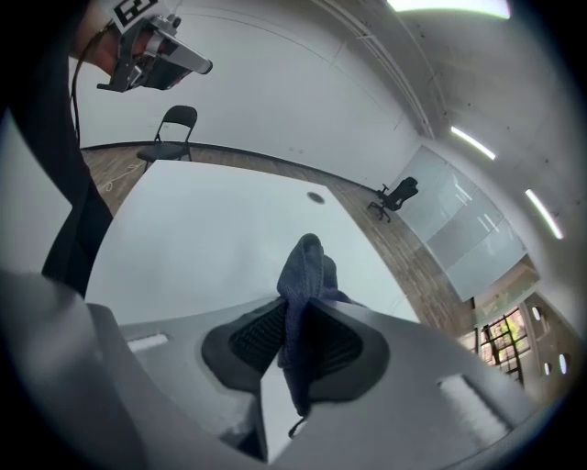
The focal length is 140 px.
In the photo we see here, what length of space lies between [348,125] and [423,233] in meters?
3.343

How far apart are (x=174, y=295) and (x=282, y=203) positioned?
0.274 meters

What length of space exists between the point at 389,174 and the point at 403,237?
2168mm

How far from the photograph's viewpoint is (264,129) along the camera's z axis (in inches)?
78.10

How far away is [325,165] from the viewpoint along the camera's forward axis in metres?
2.863

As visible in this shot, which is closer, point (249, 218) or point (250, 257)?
point (250, 257)

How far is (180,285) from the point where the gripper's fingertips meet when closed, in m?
0.133

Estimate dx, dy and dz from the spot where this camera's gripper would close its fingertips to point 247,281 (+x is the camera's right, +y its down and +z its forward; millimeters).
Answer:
(-59, 13, 64)

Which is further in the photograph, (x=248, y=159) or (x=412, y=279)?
(x=248, y=159)

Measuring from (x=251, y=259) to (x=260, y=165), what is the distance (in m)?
2.286

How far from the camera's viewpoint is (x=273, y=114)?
5.995 ft

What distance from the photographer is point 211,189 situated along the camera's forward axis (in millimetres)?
259

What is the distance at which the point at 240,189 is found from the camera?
29.8 cm

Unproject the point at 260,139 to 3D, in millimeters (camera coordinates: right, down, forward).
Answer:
(-633, -1594, 2099)

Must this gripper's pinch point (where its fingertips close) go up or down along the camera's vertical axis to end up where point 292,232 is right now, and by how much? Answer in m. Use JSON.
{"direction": "up", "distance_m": 0.051}

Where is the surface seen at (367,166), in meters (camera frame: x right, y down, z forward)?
(1.813, -1.691, 3.168)

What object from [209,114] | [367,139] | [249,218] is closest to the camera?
[249,218]

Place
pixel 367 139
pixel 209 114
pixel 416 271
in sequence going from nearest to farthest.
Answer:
pixel 209 114
pixel 416 271
pixel 367 139

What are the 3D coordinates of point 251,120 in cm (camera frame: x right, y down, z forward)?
(-73.3, -178.3, 180.5)

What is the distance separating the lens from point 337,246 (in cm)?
30.0

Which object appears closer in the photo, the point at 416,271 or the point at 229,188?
the point at 229,188

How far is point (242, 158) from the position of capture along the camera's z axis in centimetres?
204.1

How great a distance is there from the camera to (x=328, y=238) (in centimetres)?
30.7

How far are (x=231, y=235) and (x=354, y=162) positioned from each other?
3.558 m

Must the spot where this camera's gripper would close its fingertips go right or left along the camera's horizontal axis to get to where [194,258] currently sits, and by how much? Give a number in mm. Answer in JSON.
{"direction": "left", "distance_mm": 130}

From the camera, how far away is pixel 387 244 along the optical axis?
2.031 meters

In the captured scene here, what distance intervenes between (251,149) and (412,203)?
4288 millimetres
